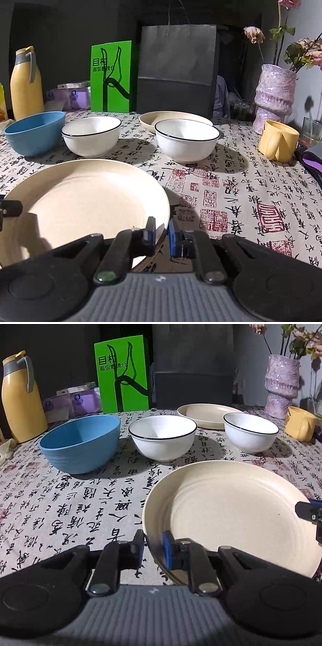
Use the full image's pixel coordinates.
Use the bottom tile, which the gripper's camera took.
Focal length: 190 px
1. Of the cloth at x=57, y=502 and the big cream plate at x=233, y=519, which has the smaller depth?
big cream plate
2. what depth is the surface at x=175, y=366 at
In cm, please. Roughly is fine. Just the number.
50
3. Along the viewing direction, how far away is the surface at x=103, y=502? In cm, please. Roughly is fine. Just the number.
25
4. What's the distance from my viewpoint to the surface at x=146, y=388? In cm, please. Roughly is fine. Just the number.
56
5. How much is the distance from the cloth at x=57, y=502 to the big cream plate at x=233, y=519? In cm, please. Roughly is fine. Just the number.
24
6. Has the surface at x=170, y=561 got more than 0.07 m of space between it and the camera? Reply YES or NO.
YES
